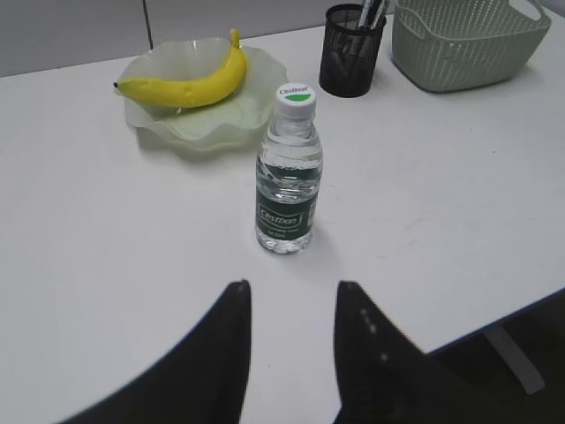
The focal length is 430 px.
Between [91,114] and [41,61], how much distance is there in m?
0.141

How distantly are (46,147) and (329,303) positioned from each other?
38.4 centimetres

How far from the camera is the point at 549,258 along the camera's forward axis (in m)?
0.449

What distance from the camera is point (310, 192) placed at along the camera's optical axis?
1.233 ft

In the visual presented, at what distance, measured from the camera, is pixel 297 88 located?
13.13 inches

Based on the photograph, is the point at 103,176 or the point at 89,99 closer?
the point at 103,176

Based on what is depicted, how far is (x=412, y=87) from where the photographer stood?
0.656 meters

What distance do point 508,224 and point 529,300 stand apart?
92mm

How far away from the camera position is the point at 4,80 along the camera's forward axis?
61.4cm

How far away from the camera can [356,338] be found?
0.090m

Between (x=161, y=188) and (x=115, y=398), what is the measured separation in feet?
1.435

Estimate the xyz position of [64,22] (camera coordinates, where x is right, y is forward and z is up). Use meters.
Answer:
(-0.304, 0.608, 0.240)

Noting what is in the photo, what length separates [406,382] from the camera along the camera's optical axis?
0.072 m

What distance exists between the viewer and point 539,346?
1084 mm

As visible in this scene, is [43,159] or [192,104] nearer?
[43,159]

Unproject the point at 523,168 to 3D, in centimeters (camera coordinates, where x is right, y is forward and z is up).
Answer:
(29.7, 54.2, 3.4)

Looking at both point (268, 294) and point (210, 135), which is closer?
point (268, 294)

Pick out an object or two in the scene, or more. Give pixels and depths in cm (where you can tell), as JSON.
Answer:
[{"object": "banana", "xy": [190, 84], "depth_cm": 56.4}, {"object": "water bottle", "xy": [289, 172]}, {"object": "plate", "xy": [256, 124]}]
